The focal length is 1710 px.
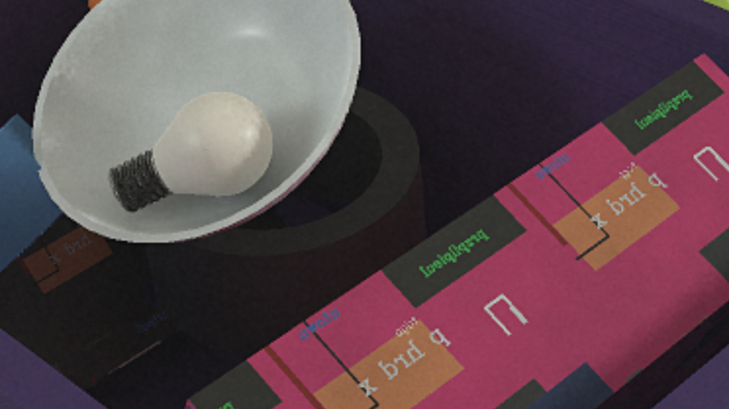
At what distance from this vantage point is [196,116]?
54.4 centimetres

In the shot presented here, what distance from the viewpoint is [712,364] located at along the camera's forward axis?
411 mm

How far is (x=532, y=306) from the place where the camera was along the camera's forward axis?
45.1 cm

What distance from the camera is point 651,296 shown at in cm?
46.3

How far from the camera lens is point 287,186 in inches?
20.86

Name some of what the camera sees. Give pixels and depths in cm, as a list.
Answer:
- box (512, 341): 44.3 cm
- bowl (181, 53): 60.4 cm
- bulb (198, 153): 54.2 cm

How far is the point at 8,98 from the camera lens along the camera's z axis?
68.7 centimetres

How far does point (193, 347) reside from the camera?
0.685 metres
